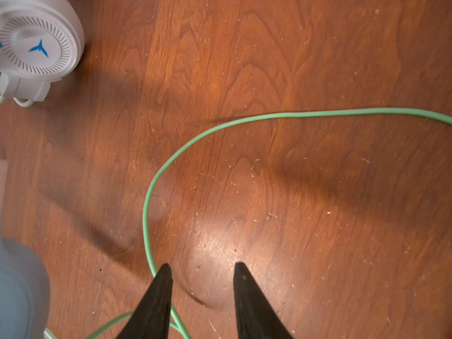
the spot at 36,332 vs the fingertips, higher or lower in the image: lower
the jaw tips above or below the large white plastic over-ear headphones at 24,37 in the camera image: below
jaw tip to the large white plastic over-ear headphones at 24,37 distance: 25 centimeters
